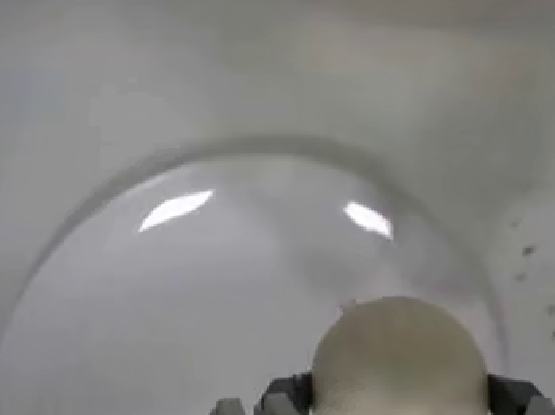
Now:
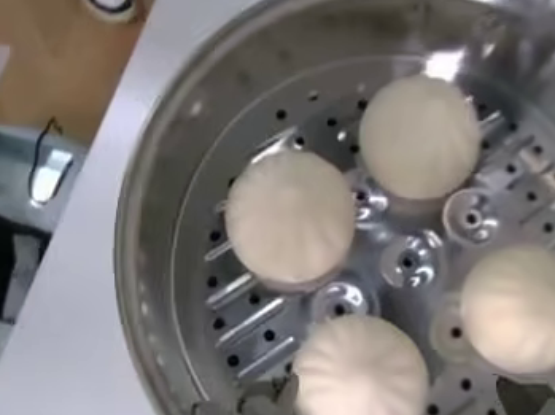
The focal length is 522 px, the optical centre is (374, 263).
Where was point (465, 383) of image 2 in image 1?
out of view
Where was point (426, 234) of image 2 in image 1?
out of view
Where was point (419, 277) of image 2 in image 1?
out of view
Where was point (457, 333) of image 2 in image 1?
out of view
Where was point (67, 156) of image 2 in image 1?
out of view
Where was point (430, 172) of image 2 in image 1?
out of view
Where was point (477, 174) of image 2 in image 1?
out of view
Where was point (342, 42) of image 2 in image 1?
out of view
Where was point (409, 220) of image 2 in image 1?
out of view
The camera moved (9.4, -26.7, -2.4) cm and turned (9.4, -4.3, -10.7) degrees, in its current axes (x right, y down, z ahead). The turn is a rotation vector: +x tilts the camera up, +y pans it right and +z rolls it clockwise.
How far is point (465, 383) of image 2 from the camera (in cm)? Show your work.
Match in image 1: out of view, so can't triangulate
Depth by eye ≈ 31.3 cm
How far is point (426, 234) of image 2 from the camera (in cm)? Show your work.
Match in image 1: out of view, so can't triangulate
Depth by eye ≈ 32.9 cm
